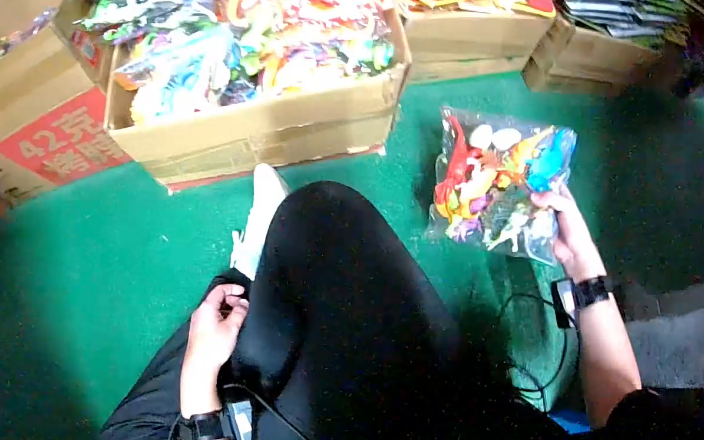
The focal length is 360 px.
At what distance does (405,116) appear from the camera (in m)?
0.788

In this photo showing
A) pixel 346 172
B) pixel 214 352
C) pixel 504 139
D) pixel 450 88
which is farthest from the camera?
pixel 450 88

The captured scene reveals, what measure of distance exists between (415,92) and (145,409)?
2.702 ft

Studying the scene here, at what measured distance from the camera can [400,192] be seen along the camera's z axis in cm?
75.0

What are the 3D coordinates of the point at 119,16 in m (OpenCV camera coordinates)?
(-0.370, -0.352, 0.435)

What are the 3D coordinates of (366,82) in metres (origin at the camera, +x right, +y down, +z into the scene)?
(0.025, -0.215, 0.537)

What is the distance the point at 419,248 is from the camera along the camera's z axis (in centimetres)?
70.4

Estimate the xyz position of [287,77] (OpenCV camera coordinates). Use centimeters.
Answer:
(-11.8, -27.4, 64.2)

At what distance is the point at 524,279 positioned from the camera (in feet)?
2.271

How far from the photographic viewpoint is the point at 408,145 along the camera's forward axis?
2.534 ft

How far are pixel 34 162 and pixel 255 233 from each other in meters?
0.560

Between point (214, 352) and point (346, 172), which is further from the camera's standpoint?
point (346, 172)

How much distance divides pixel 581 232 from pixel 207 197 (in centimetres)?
68.3

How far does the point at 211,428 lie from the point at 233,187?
483 millimetres

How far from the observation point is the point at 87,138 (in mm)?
589

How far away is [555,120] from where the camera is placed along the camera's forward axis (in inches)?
33.30

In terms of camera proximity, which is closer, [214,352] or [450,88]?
[214,352]

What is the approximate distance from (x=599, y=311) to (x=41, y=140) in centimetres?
101.4

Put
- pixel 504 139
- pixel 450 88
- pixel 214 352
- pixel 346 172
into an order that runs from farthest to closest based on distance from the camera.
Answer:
1. pixel 450 88
2. pixel 346 172
3. pixel 504 139
4. pixel 214 352

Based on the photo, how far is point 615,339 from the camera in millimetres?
371

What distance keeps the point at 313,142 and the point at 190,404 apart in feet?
1.588

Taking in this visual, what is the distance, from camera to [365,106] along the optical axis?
574 mm
